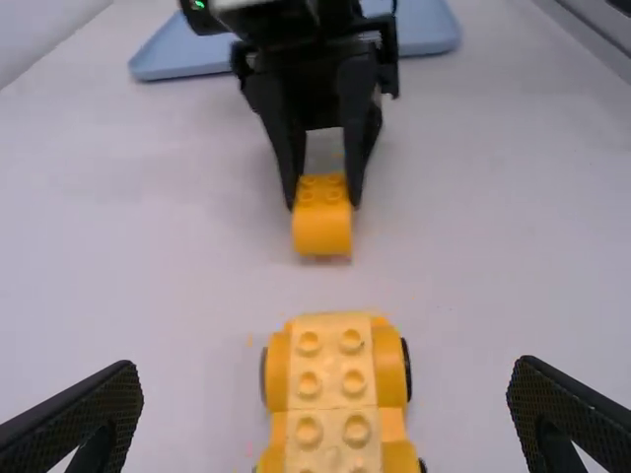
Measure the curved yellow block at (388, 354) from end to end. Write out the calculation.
Physical size ~ 3.0 cm
Opposite edges: (386, 326), (392, 406)
Apparent size = sqrt((392 - 386)**2 + (406 - 326)**2) = 80 px
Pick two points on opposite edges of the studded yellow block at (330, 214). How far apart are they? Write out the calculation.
Physical size ~ 3.3 cm
Opposite edges: (293, 214), (351, 214)
Apparent size = 351 - 293 = 58 px
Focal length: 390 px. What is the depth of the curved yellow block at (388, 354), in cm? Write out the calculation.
Distance from the camera = focal length * physical size / apparent size = 390 * 3.0 / 80 = 14.6 cm
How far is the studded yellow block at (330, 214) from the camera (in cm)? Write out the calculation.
Distance from the camera = focal length * physical size / apparent size = 390 * 3.3 / 58 = 22.2 cm
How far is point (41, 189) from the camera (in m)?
0.311
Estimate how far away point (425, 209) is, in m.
0.250
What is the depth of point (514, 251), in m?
0.219
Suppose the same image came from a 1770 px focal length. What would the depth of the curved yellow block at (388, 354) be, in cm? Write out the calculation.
Distance from the camera = focal length * physical size / apparent size = 1770 * 3.0 / 80 = 66.4 cm
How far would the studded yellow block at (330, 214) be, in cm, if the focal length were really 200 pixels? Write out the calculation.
Distance from the camera = focal length * physical size / apparent size = 200 * 3.3 / 58 = 11.4 cm
